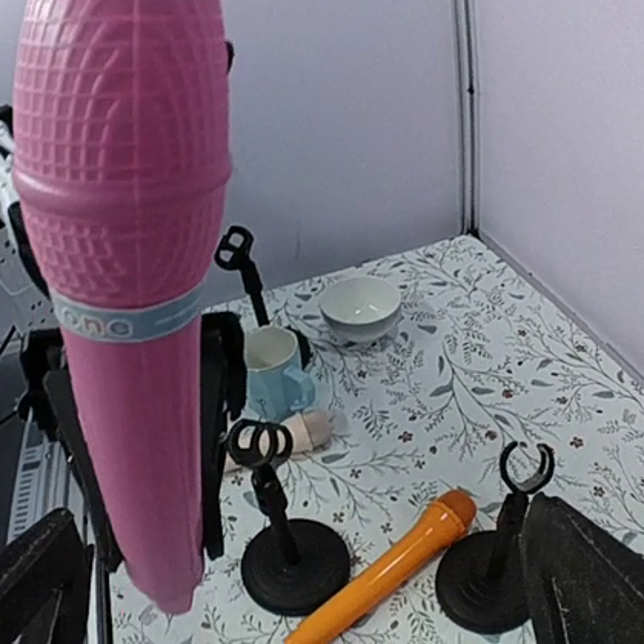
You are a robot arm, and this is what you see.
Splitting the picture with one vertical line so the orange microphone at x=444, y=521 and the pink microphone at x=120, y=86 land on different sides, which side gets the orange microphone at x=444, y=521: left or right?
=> right
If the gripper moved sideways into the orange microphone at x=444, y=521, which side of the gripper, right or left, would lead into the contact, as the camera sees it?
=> right
